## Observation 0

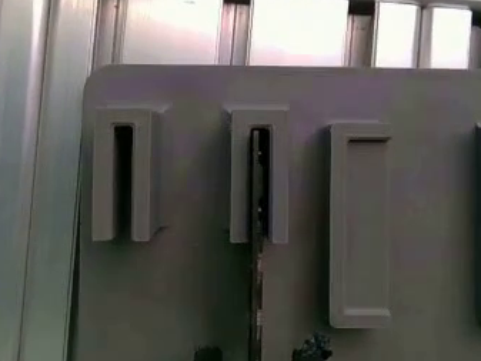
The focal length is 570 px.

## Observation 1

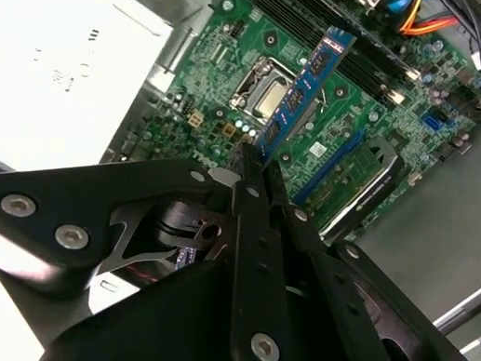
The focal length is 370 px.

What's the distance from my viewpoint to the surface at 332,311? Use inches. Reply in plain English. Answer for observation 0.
Roughly 6.5 inches.
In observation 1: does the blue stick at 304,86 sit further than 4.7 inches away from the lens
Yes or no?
Yes
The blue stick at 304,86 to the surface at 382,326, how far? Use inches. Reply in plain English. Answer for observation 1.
About 3.8 inches.
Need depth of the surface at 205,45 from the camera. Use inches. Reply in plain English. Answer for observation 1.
The depth is 12.1 inches.
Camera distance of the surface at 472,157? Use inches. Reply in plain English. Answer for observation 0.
The surface at 472,157 sits about 6.9 inches away.
